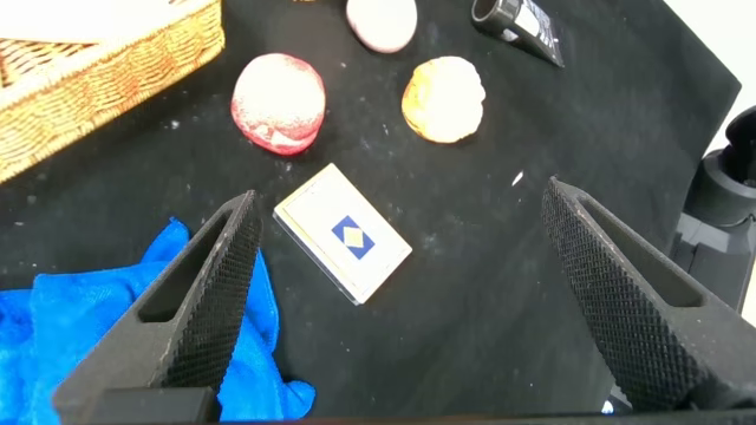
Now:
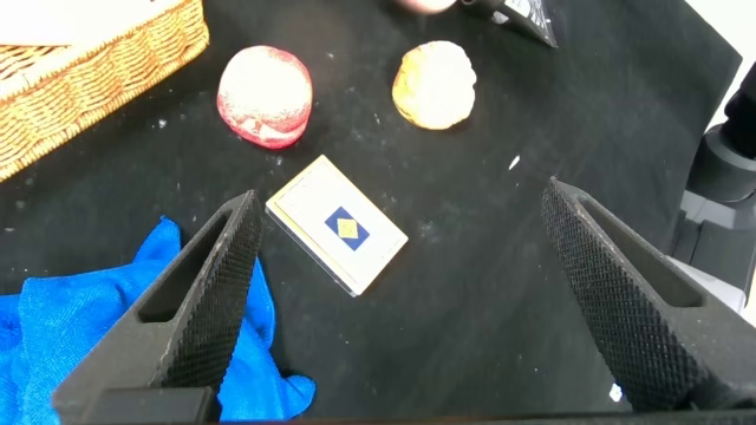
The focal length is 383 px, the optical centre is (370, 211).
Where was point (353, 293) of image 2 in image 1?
[356, 302]
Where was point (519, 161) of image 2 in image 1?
[522, 177]
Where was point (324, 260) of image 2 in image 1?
[329, 267]
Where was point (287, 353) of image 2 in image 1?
[289, 359]
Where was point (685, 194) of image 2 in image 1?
[682, 216]
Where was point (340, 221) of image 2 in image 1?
[347, 229]
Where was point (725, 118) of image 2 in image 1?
[726, 143]
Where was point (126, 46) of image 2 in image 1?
[146, 48]
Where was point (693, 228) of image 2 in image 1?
[688, 250]
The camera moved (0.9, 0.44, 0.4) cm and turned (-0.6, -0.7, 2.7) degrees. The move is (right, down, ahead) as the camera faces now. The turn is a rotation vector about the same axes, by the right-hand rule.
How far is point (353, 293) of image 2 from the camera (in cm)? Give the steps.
In image 1: (356, 302)
Lens distortion: small
With the camera's turn undone = (356, 302) rotated by (0.6, 0.7, -2.7) degrees = (365, 298)
Disparity in x = 365 - 353 = 12 px
Pixels from centre = 365 - 370 = -5 px
Depth = (focal length * move right - pixels from centre * move ahead) / disparity = (383 * 0.9 - (-5) * 0.4) / 12 = (344.7 - (-2)) / 12 = 346.7 / 12 = 28.9 cm
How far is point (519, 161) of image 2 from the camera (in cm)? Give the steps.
In image 1: (522, 177)
Lens distortion: small
With the camera's turn undone = (522, 177) rotated by (0.6, 0.7, -2.7) degrees = (526, 165)
Disparity in x = 526 - 519 = 7 px, too small to triangulate
Estimated depth ~ 38.9 cm
